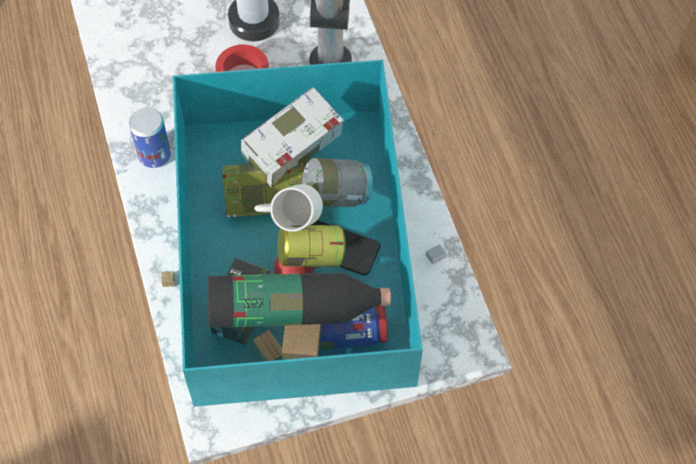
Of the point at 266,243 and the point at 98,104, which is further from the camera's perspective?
the point at 98,104

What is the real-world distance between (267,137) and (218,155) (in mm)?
187

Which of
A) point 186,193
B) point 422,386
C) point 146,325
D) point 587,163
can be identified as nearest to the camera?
point 422,386

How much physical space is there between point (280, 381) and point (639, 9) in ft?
6.509

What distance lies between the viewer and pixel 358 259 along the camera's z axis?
2275 millimetres

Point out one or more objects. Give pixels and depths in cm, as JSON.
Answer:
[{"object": "jar", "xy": [339, 181], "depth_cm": 220.5}, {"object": "can", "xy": [312, 246], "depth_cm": 213.6}]

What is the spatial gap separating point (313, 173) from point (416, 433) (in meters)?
0.957

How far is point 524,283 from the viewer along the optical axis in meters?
3.124

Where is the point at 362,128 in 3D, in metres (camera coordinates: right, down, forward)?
(0.030, -0.207, 2.425)

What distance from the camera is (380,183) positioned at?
236.4cm

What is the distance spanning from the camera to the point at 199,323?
7.282 ft

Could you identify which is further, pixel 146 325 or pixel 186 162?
pixel 146 325

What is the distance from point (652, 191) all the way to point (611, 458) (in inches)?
30.14

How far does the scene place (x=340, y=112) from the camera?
243.8 cm

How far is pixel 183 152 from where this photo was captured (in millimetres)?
2327

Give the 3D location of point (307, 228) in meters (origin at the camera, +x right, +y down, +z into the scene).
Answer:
(-0.073, -0.006, 2.150)

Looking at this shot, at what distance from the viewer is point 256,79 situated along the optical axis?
231.1cm

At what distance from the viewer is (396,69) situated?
3.445 metres
